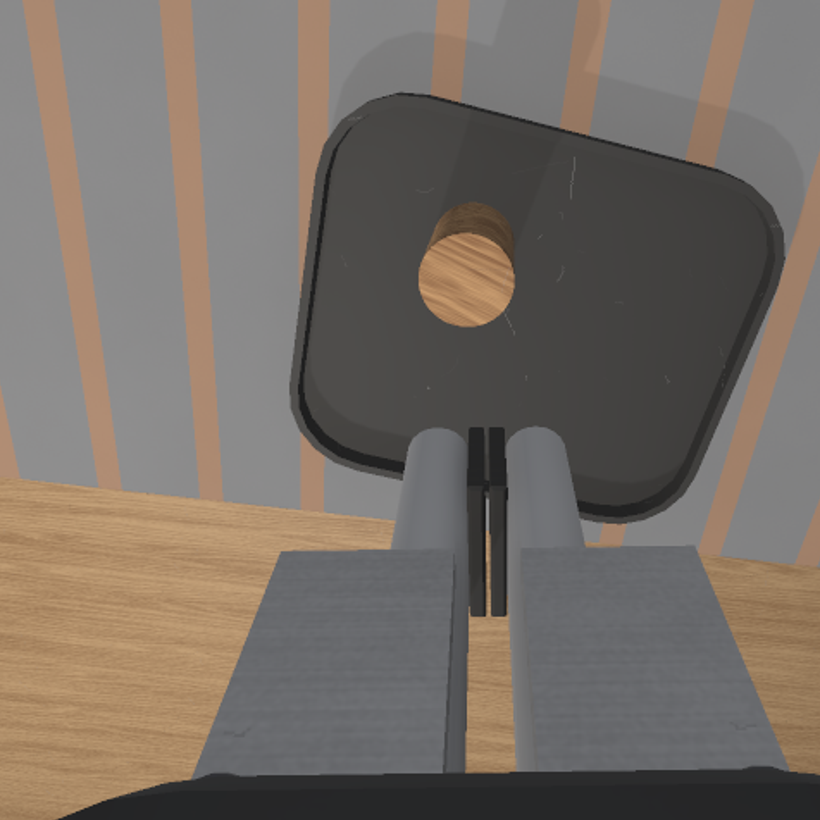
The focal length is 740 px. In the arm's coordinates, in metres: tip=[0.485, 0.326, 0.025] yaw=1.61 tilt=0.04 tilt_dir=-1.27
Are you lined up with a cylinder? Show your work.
Cylinder: at (469, 266)
Going straight down, the gripper lands at: (498, 293)
Error right in the picture ≈ -0.008 m
Error up in the picture ≈ 0.008 m
Picture right, in the arm's axes = (cos(yaw), sin(yaw)) = (cos(1.61), sin(1.61)) = (-0.039, 0.999)
Picture up, in the arm's axes = (-sin(yaw), cos(yaw)) = (-0.999, -0.039)
Move = error right × picture right + error up × picture up = -0.008 × (-0.039, 0.999) + 0.008 × (-0.999, -0.039) = (-0.008, -0.008) m
New position = tip + move = (0.485, 0.326) + (-0.008, -0.008) = (0.477, 0.318) m
Distance to move = √((-0.008)² + (-0.008)²) = 0.011 m
Lined up (within 0.02 m)? 0.011 < 0.02, so yes
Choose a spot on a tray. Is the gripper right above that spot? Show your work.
Tray: at (581, 323)
Going straight down, the gripper lands at: (498, 293)
Error right in the picture ≈ 0.029 m
Error up in the picture ≈ -0.024 m
Picture right, in the arm's axes = (cos(yaw), sin(yaw)) = (cos(1.61), sin(1.61)) = (-0.039, 0.999)
Picture up, in the arm's axes = (-sin(yaw), cos(yaw)) = (-0.999, -0.039)
Move = error right × picture right + error up × picture up = 0.029 × (-0.039, 0.999) + (-0.024) × (-0.999, -0.039) = (0.023, 0.030) m
New position = tip + move = (0.485, 0.326) + (0.023, 0.030) = (0.508, 0.356) m
Distance to move = √(0.023² + 0.030²) = 0.038 m
Lined up (within 0.02 m)? 0.038 ≥ 0.02, so no
